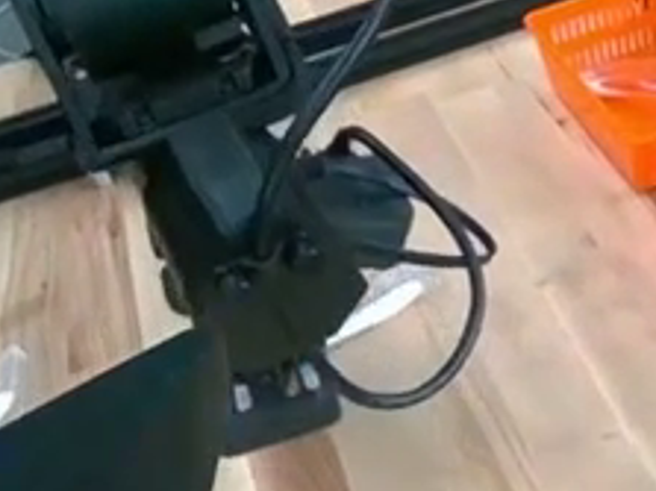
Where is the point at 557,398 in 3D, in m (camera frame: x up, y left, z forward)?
(-0.078, -0.118, 0.477)

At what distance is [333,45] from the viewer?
72.8cm

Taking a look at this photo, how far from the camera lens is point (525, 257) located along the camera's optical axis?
0.549 meters

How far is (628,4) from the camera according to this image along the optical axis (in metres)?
0.622

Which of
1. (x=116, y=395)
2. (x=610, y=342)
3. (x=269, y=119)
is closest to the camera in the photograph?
(x=116, y=395)

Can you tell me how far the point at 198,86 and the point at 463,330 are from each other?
0.793ft

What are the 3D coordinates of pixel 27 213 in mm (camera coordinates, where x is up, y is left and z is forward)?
(23, 202, 686)

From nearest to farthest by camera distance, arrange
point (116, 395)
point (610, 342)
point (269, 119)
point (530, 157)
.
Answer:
point (116, 395) → point (269, 119) → point (610, 342) → point (530, 157)

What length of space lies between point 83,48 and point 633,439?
1.005 feet

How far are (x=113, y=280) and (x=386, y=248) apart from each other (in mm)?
236

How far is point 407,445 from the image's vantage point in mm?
482

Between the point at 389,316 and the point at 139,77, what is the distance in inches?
9.74

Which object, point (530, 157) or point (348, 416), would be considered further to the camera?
point (530, 157)

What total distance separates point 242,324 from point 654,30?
0.437m

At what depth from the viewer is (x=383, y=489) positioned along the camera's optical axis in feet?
1.537

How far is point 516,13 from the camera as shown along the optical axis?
0.700 meters

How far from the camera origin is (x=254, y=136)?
0.339 meters

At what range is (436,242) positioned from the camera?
22.59 inches

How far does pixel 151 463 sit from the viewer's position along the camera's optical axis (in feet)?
0.290

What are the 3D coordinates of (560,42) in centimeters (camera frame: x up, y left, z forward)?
(13.8, -15.9, 62.5)

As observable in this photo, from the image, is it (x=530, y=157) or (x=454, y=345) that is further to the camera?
(x=530, y=157)
